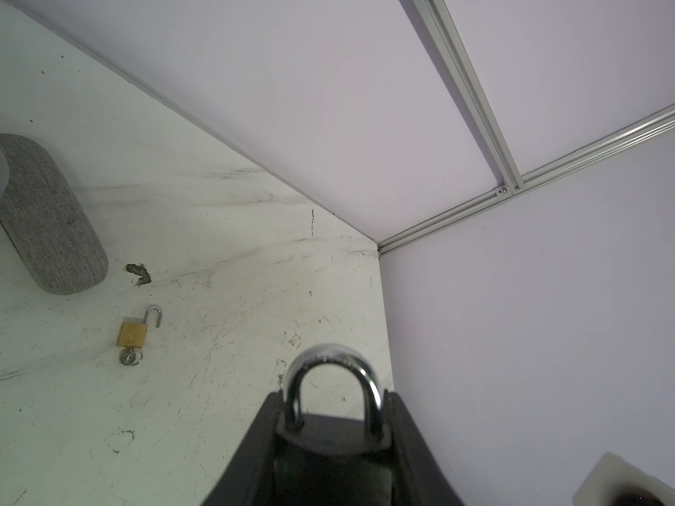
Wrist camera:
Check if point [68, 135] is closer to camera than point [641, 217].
Yes
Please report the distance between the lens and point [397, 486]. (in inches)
Around 2.8 in
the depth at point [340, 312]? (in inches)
Around 25.0 in
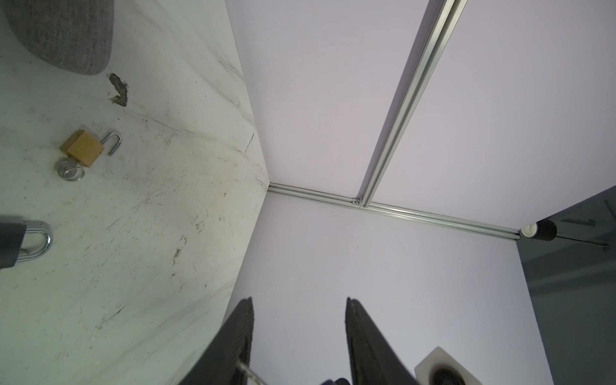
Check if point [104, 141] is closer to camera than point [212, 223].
Yes
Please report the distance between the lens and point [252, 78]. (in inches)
Around 21.0 in
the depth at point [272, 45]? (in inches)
Around 18.2 in
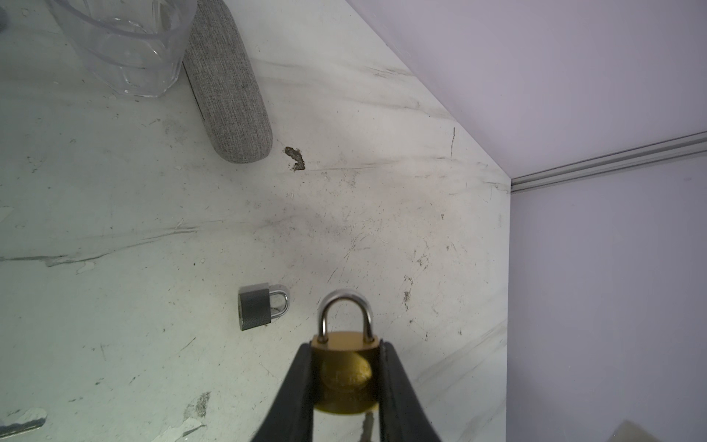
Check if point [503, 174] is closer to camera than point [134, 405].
No
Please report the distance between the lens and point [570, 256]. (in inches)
Around 22.7 in
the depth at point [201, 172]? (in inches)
Around 9.5 in
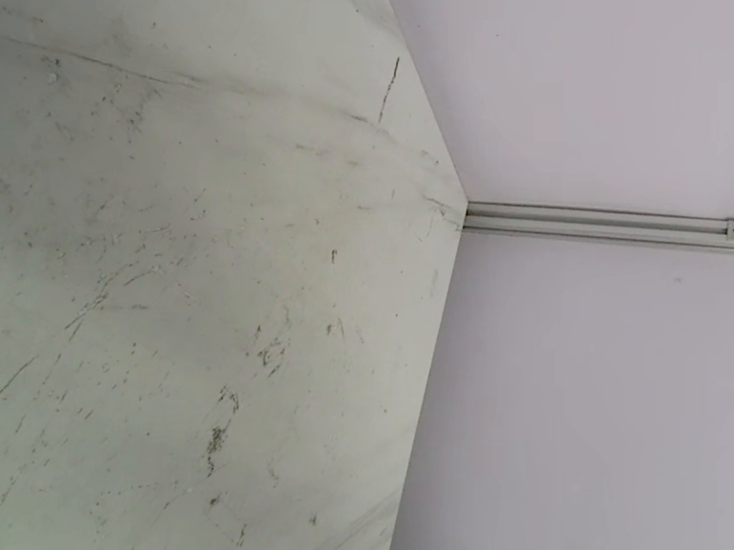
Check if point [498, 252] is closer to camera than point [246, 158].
No
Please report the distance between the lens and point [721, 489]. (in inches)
Around 25.7 in
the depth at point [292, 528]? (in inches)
Around 20.3 in
